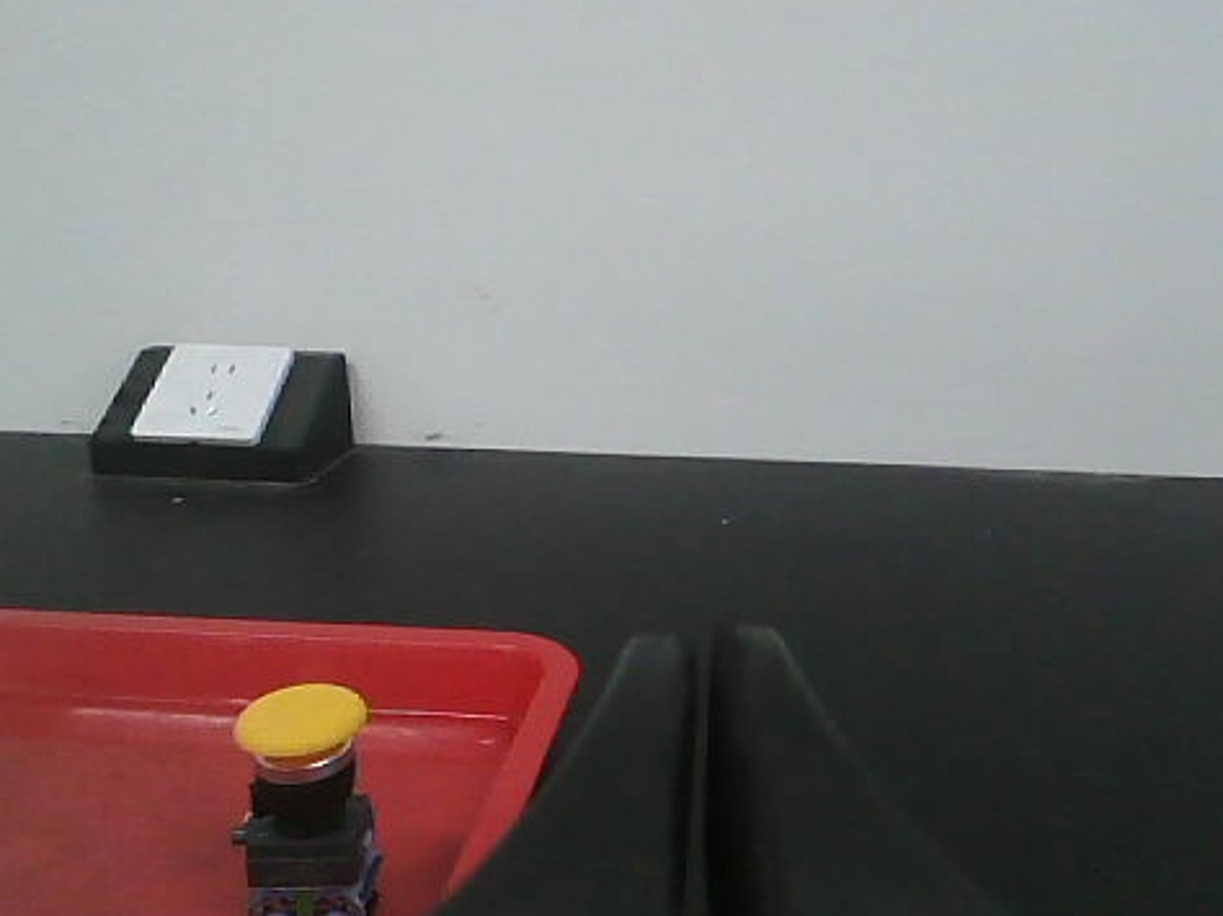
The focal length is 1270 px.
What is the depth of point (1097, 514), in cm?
78.6
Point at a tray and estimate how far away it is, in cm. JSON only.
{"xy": [63, 775], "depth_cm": 49.9}
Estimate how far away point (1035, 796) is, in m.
0.492
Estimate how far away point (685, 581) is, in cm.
68.6
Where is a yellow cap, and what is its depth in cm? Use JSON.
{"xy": [308, 718], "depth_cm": 39.1}
